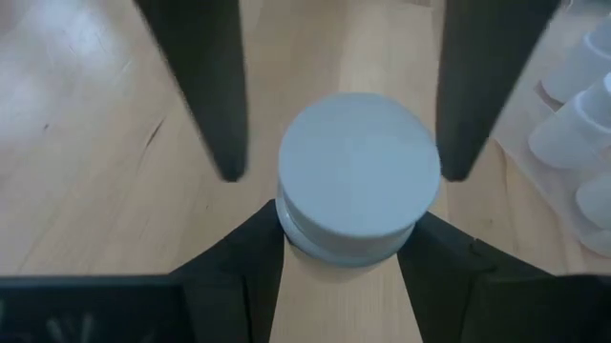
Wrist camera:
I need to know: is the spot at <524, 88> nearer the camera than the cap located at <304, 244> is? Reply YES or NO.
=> NO
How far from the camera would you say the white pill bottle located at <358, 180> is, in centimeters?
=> 7.1
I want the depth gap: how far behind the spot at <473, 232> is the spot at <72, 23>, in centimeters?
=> 9.3
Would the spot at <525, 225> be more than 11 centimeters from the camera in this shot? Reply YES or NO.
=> YES
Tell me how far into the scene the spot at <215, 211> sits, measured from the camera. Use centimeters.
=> 22.6
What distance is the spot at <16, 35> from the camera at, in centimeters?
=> 30.6
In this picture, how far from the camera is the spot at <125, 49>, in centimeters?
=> 30.4
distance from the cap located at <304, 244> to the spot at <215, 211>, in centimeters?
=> 15.7
